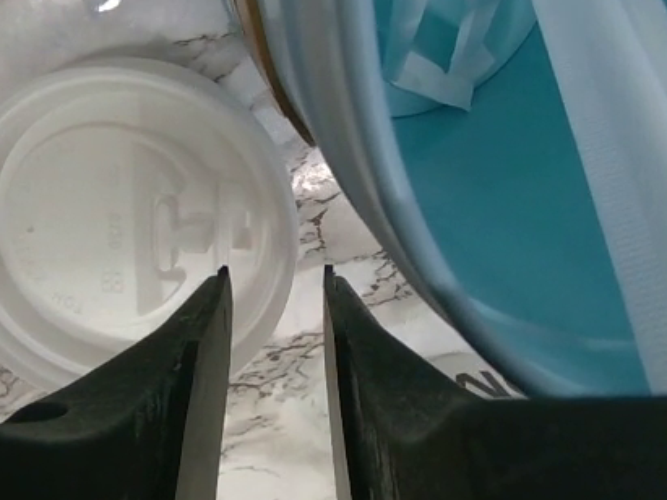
camera to pixel column 208, row 25 distance pls
Use millimetres. Number only. 183
In terms of distance to the camera, which is greater: pixel column 266, row 398 or pixel column 117, row 12? pixel column 266, row 398
Let me know whether pixel column 33, row 198 is farther from the camera than 120 millimeters. Write 1 for yes and 0 for no. 1
Which one is closer up, pixel column 301, row 216 or pixel column 223, row 117? pixel column 223, row 117
Quick check: how far is pixel column 301, row 216 from pixel column 33, row 198 in millimetres? Number only. 85
What distance separates pixel column 166, row 10 from the camera in millimetres? Number only. 179
how far apart pixel column 208, row 25 and pixel column 117, row 12
Use millimetres. Number only. 26
